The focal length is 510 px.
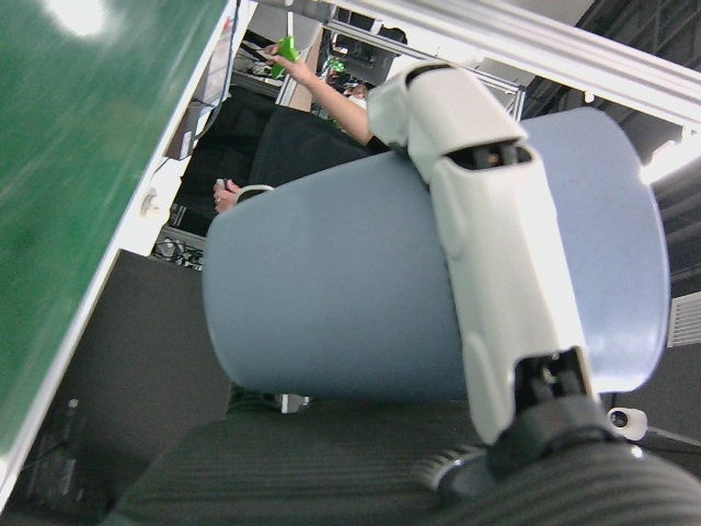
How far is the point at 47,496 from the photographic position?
53.9 cm

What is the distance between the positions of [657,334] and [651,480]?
0.051 metres

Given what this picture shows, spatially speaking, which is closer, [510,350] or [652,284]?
[510,350]

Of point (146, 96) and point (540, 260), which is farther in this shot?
point (146, 96)

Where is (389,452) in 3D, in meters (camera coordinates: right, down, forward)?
(0.006, 0.029, 0.080)

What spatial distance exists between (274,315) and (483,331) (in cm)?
4.9

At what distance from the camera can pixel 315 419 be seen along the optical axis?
9.2cm

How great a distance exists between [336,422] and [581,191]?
66mm

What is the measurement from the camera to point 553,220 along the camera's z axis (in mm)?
83

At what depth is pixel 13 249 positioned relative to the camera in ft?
0.602

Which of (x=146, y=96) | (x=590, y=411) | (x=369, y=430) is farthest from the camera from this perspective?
(x=146, y=96)

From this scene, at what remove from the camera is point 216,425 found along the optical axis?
0.087m

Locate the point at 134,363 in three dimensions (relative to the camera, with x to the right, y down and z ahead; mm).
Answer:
(-239, 106, 557)

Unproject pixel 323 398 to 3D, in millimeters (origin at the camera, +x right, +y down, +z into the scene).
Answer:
(-6, 30, 116)

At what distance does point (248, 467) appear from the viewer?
0.250 ft

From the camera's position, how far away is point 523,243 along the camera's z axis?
8.0 centimetres

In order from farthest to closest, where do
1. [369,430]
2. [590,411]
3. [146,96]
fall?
[146,96]
[369,430]
[590,411]

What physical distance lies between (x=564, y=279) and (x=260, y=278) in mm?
64

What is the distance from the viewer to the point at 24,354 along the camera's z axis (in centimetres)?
20.8

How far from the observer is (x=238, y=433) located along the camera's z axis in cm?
8.5

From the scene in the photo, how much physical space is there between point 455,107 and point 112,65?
0.196 meters

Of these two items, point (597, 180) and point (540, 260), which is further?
point (597, 180)
